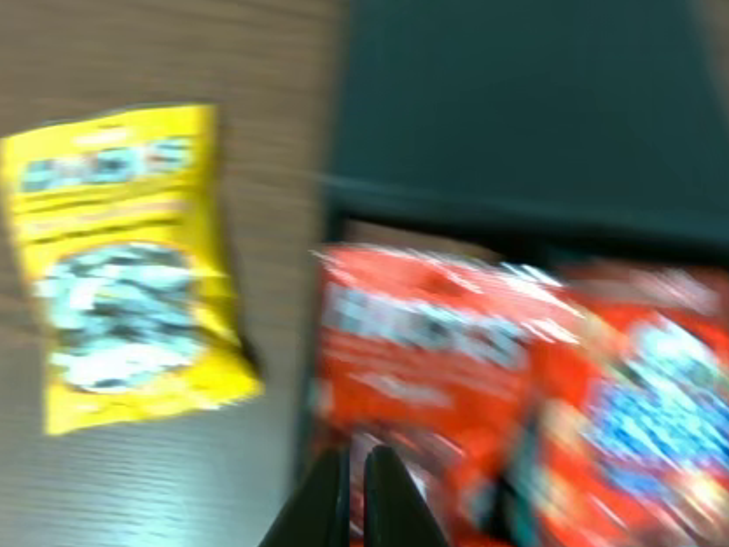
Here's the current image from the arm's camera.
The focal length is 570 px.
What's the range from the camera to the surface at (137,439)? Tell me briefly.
From where the picture was taken, the surface at (137,439) is about 30.9 centimeters away.
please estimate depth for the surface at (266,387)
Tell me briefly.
Measured from the camera, the surface at (266,387) is 31.4 centimeters away.
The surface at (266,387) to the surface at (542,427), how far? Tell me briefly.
A string stretched from the surface at (266,387) to the surface at (542,427) would measure 14.7 centimeters.
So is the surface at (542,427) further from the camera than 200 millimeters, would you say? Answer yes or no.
Yes.
